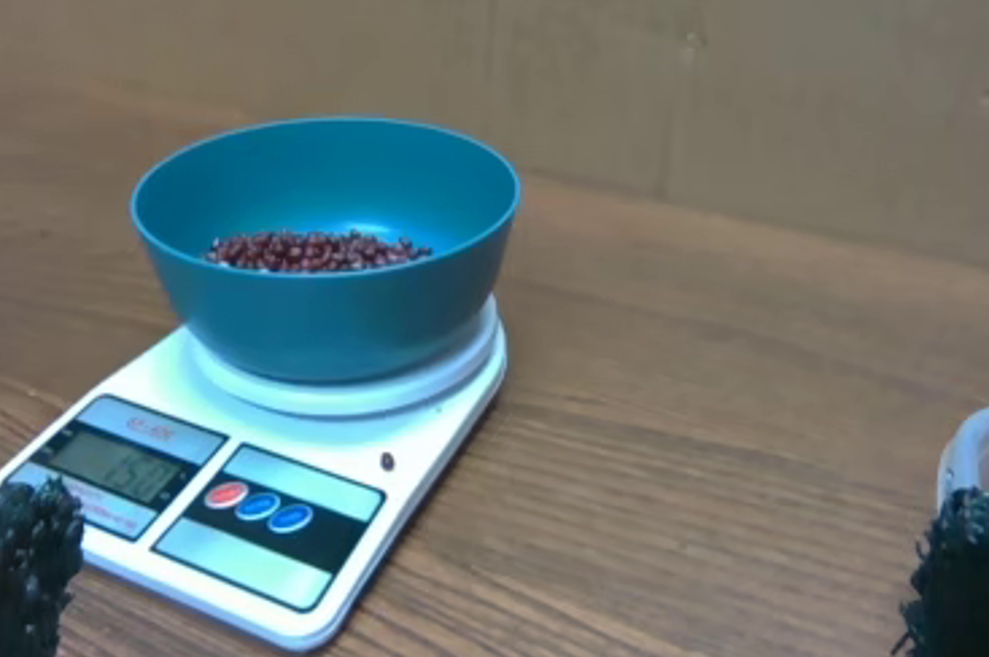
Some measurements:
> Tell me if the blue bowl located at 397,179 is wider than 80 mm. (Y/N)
Y
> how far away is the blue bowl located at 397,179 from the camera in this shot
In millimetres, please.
~464 mm
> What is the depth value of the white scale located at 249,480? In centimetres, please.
~33.4 cm
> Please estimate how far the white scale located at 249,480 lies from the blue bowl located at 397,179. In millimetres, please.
~182 mm
